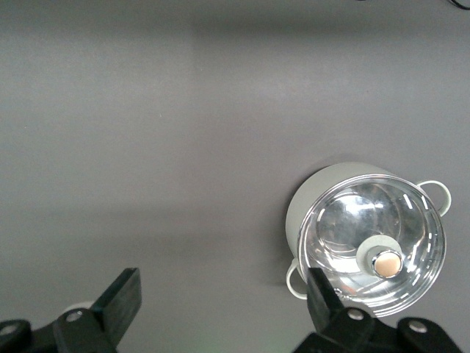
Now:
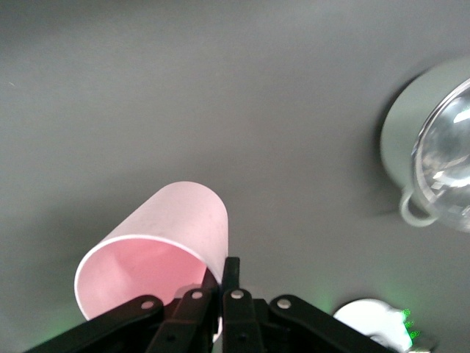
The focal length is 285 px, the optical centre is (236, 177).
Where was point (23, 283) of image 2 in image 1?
out of view
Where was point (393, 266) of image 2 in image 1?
[282, 342]
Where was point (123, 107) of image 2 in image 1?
[64, 118]
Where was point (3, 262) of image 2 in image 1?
out of view
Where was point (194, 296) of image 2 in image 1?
on the gripper
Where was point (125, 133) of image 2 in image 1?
[58, 142]
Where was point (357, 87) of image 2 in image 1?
[276, 162]
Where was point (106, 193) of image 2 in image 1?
[16, 194]
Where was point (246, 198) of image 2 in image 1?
[156, 236]
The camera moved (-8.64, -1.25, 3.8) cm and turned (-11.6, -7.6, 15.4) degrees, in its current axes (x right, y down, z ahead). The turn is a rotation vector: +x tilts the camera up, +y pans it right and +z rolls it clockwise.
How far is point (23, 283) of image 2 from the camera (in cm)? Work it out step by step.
In image 1: out of view, so can't triangulate
Estimated depth ≈ 73.4 cm
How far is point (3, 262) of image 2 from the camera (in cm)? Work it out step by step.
In image 1: out of view, so can't triangulate
Estimated depth ≈ 71.0 cm
